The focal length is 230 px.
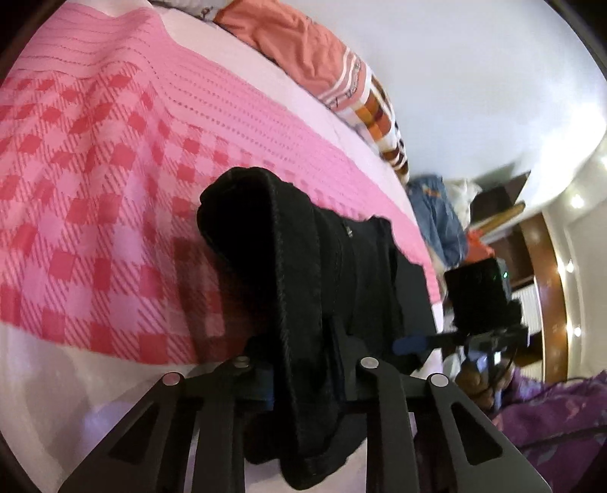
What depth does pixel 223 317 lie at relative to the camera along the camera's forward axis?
0.408ft

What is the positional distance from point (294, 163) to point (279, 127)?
55 mm

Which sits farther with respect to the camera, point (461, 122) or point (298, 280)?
point (461, 122)

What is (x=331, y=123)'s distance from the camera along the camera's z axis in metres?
0.42

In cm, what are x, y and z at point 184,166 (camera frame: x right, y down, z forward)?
(-8.1, -6.0, 13.4)

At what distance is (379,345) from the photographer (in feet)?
0.77

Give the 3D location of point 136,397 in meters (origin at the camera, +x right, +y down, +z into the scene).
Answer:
(-0.074, 0.062, 0.068)

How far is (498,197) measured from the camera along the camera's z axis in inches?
58.08

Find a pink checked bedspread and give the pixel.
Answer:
(95, 182)

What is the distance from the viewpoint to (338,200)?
0.31m

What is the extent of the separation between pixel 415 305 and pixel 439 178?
3.389ft

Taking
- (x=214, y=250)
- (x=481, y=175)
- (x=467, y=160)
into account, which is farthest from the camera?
(x=481, y=175)

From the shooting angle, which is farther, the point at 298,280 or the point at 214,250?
the point at 214,250

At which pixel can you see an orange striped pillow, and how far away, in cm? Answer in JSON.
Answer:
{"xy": [341, 68], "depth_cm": 36.8}

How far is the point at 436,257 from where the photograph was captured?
37.75 inches

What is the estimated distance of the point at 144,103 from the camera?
9.9cm

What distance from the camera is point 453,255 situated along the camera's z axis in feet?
3.25

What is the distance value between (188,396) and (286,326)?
1.80 inches

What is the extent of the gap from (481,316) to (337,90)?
1.589 feet
